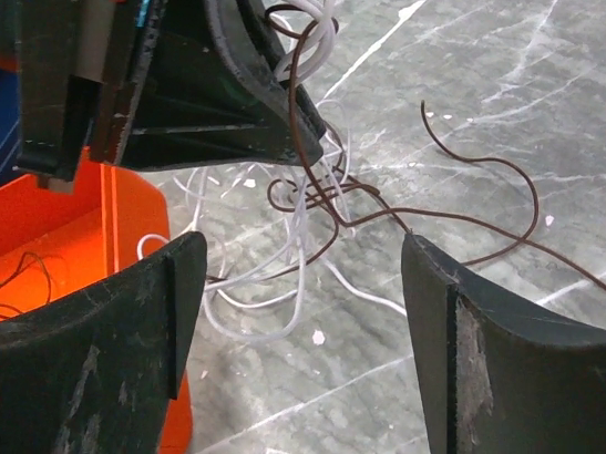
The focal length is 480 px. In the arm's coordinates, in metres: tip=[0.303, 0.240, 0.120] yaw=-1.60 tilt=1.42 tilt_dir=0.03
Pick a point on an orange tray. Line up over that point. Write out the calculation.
Orange tray: at (82, 227)
Going straight down, the gripper lands at: (383, 332)
Offset right in the image ~ -0.213 m
Offset up in the image ~ 0.089 m
Image right, in the arm's axes = (cos(yaw), sin(yaw)) = (cos(-1.60), sin(-1.60)) = (-0.029, -1.000)
Image up, in the arm's axes = (-sin(yaw), cos(yaw)) = (1.000, -0.029)
Move = offset right * image right + offset up * image up = -0.213 * (-0.029, -1.000) + 0.089 * (1.000, -0.029) = (0.095, 0.210) m
Target = tip + move = (0.303, 0.240) + (0.095, 0.210) = (0.398, 0.450) m
Length of the move = sqrt(0.095**2 + 0.210**2) = 0.230 m
Already lined up (within 0.02 m)? 0.230 >= 0.02, so no
